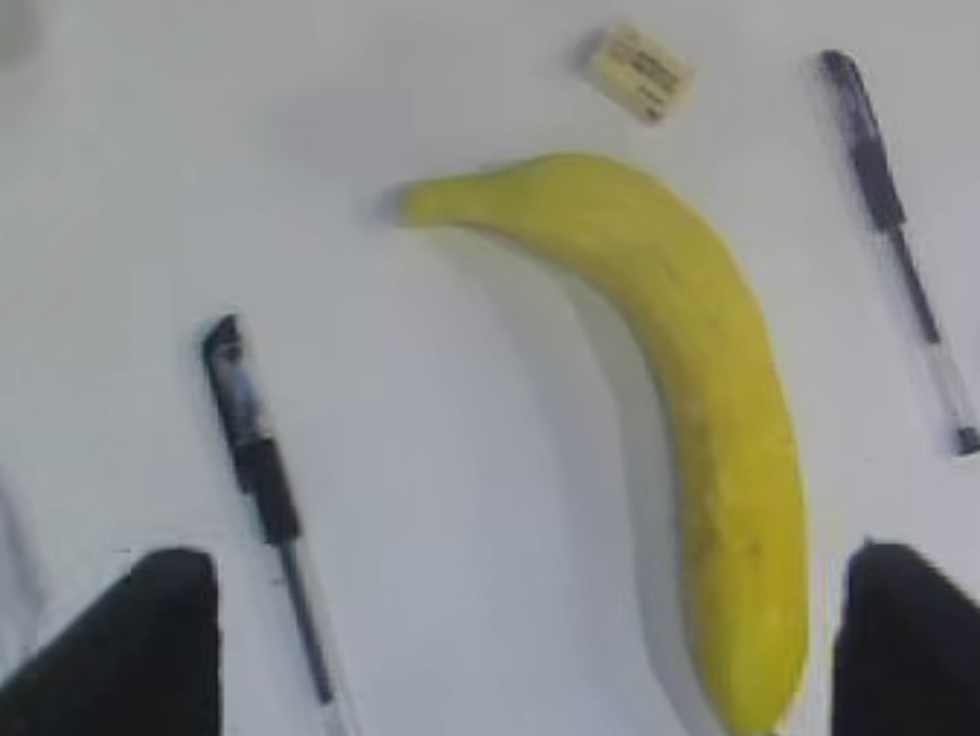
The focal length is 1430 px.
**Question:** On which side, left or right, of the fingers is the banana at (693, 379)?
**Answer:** right

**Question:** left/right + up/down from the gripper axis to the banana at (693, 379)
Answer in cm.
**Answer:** right 5.4 centimetres, then down 11.4 centimetres

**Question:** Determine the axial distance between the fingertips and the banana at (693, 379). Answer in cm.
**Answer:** about 29.3 centimetres

